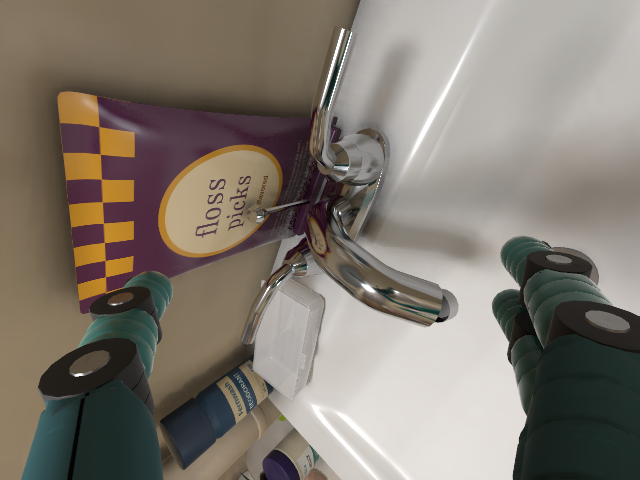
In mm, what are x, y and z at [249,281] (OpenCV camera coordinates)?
(-87, 51, 380)

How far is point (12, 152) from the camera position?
14.4 centimetres

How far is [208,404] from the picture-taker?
0.40m

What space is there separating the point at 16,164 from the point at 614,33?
0.37m

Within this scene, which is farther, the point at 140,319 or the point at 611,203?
the point at 611,203

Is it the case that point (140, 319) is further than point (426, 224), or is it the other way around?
point (426, 224)

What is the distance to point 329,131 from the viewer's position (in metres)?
0.20

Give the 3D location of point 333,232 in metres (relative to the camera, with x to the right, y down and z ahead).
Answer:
(0.010, -0.006, 0.232)

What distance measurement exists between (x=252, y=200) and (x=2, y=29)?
6.13 inches

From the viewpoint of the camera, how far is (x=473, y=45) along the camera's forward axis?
21.7cm

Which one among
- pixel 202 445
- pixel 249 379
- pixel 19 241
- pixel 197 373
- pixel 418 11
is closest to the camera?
pixel 19 241

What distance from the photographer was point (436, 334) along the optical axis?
0.37 metres

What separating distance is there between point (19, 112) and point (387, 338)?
0.39 m

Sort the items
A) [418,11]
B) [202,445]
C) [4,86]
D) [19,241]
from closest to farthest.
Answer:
[4,86], [19,241], [418,11], [202,445]

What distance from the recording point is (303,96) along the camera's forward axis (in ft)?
0.88

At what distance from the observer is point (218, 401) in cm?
40.5

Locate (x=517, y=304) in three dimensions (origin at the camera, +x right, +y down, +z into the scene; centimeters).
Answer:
(7.4, 2.4, 11.5)

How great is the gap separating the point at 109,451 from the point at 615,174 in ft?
1.15

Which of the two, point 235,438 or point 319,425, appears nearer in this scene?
point 319,425

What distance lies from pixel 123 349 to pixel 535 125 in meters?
0.32

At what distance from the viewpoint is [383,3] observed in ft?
0.80

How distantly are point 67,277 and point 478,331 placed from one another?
15.07 inches

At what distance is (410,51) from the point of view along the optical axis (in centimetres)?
24.2
